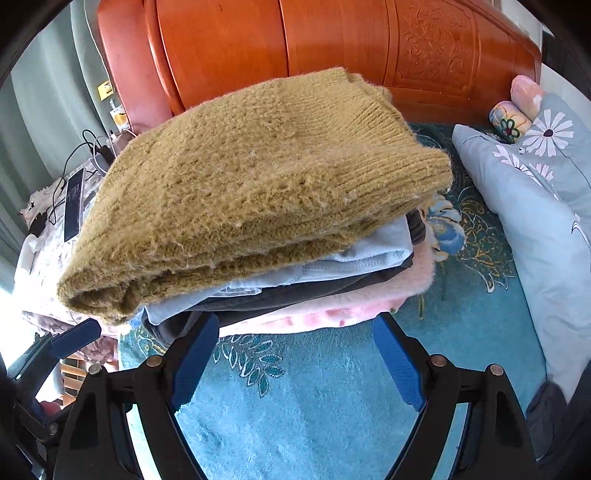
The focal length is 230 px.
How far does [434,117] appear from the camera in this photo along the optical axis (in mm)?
521

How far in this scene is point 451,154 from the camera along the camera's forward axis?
44.6cm

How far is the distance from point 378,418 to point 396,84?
2.330ft

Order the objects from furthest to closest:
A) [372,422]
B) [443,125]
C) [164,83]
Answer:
[443,125] → [164,83] → [372,422]

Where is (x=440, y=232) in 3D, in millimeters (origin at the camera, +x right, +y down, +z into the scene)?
(249, -36, 334)

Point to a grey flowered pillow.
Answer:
(536,192)

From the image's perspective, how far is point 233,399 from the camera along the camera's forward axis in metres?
0.233

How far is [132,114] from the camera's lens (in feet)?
1.191

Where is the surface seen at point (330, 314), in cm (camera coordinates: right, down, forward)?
(3.6, 6.5, 23.4)

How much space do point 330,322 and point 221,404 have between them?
0.177 metres

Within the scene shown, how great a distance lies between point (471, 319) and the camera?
25.3 cm

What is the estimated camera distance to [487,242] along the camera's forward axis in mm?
314

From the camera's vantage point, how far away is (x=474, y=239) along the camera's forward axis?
1.048 ft

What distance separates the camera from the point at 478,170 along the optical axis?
34.4 centimetres

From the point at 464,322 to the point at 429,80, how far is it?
63.0 cm

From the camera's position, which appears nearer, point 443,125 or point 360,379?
point 360,379

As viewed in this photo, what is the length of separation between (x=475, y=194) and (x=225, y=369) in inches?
22.90

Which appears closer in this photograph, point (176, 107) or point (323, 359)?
point (323, 359)
